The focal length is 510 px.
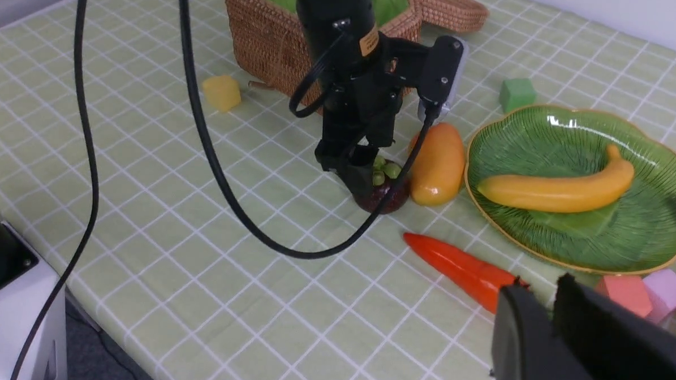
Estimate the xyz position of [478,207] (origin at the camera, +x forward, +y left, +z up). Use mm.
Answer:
(543, -149, -19)

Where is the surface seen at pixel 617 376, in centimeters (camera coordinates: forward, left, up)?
(8.1, -4.4, -2.9)

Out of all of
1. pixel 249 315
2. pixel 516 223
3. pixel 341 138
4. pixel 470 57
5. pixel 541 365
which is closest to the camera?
pixel 541 365

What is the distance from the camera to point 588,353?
9.1cm

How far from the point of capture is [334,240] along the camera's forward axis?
56.4cm

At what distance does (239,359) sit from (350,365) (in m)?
0.104

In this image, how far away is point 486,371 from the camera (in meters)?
0.463

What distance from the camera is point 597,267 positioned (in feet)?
1.716

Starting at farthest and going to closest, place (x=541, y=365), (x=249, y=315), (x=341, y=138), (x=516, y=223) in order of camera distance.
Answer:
(x=516, y=223), (x=249, y=315), (x=341, y=138), (x=541, y=365)

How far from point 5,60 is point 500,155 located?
76.1 cm

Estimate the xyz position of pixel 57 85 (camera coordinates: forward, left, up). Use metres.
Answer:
(0.767, 0.413, 0.154)

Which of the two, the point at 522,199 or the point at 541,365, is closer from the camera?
the point at 541,365

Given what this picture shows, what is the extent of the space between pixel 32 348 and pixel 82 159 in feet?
0.824

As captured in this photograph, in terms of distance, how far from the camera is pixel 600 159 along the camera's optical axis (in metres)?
0.624

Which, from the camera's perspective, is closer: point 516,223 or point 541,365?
point 541,365

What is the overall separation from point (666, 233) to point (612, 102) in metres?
0.241

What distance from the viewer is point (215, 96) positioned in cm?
70.0

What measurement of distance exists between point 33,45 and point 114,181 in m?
0.377

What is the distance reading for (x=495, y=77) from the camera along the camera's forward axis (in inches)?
29.91

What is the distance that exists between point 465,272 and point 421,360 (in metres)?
0.096

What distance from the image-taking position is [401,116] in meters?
0.701

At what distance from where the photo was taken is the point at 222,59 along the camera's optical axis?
0.798m

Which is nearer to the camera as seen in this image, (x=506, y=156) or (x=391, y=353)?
(x=391, y=353)
